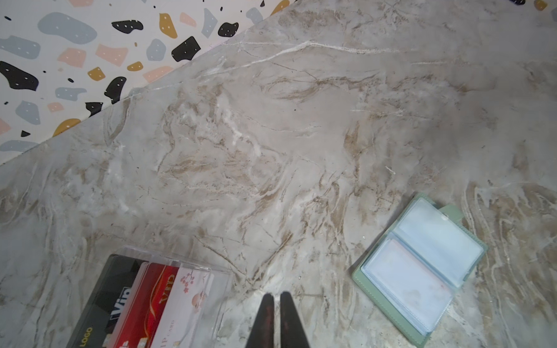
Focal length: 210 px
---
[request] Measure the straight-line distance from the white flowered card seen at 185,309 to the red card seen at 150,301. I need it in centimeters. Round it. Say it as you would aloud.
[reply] four centimetres
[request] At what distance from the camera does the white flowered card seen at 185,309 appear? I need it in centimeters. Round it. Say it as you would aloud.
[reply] twenty-three centimetres
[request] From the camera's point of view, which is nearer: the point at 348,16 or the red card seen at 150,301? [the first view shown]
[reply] the red card seen at 150,301
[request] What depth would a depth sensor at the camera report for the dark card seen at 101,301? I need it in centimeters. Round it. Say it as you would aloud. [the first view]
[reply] twenty centimetres
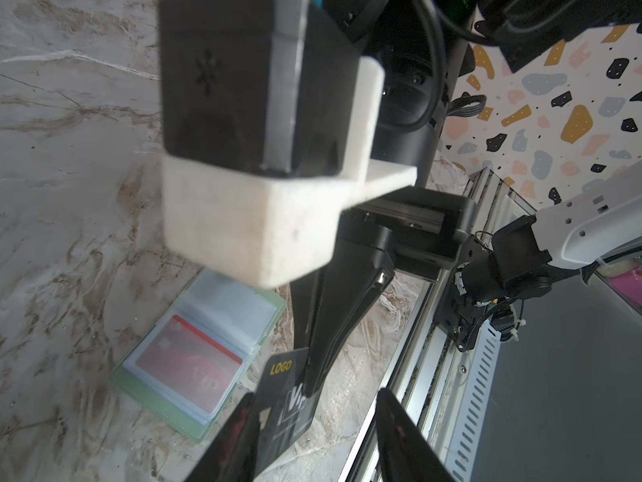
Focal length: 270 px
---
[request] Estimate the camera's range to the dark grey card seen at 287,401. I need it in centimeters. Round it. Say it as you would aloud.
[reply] eleven centimetres
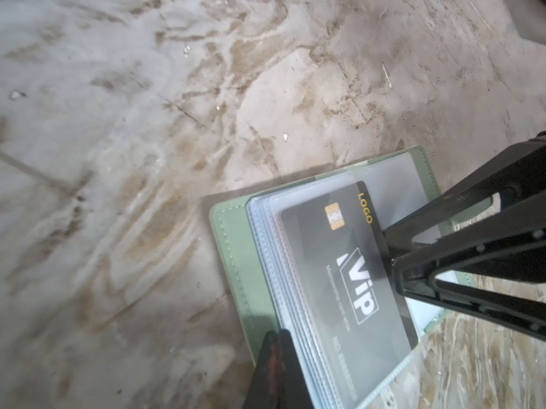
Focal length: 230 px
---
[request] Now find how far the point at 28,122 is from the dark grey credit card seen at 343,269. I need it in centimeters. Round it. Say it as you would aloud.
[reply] thirteen centimetres
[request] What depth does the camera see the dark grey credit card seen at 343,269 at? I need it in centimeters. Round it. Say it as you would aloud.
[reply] ten centimetres
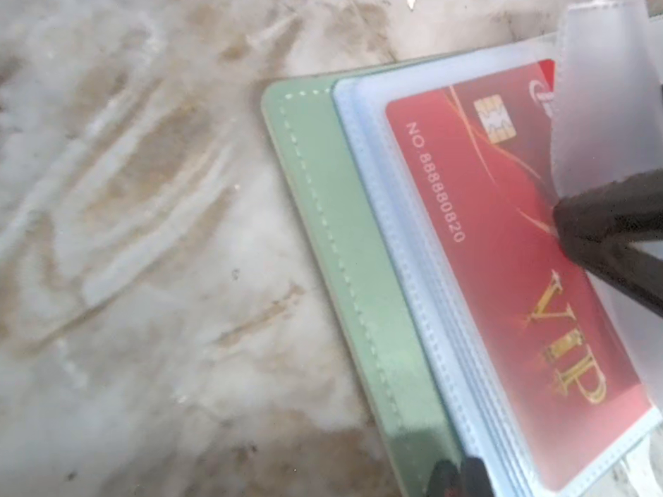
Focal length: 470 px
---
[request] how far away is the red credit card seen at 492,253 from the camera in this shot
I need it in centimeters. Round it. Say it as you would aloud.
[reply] ten centimetres
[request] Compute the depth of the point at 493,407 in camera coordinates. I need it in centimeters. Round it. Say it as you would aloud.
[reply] ten centimetres
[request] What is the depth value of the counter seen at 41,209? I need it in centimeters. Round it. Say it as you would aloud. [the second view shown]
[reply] twenty-eight centimetres
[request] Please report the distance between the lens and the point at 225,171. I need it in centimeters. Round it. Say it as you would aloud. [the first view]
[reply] thirty-three centimetres
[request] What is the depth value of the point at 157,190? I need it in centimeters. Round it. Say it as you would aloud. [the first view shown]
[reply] thirty-two centimetres
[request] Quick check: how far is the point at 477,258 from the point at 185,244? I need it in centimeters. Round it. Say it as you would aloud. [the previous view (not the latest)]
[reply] eleven centimetres
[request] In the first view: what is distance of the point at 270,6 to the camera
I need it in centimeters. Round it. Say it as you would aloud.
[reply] forty-nine centimetres
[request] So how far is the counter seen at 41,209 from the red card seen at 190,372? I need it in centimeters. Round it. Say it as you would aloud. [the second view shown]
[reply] twenty-three centimetres
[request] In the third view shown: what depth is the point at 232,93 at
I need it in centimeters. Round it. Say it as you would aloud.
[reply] twelve centimetres
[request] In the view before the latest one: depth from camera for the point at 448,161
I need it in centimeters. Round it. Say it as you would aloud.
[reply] nineteen centimetres
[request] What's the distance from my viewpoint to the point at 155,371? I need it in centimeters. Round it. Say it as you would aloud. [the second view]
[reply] twenty-five centimetres
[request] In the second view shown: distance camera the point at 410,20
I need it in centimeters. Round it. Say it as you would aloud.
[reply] thirteen centimetres
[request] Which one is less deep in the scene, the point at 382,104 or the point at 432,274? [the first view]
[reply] the point at 432,274
